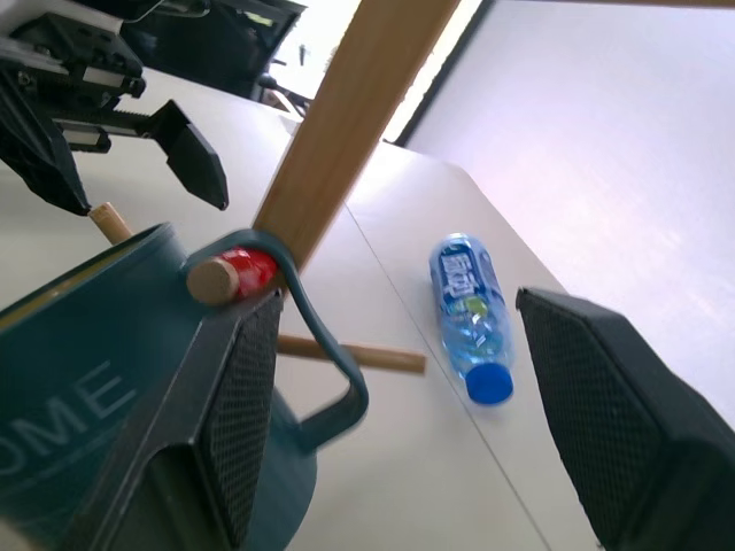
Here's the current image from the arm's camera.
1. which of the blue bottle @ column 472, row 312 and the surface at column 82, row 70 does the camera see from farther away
The blue bottle @ column 472, row 312 is the more distant one.
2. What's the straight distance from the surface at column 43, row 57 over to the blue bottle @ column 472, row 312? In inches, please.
Close to 13.8 in.
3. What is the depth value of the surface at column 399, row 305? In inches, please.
Approximately 18.5 in.
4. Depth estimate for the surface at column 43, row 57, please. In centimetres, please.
Close to 18.9 cm.
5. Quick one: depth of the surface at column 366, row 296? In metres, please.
Around 0.456 m.
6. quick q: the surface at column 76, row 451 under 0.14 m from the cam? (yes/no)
yes
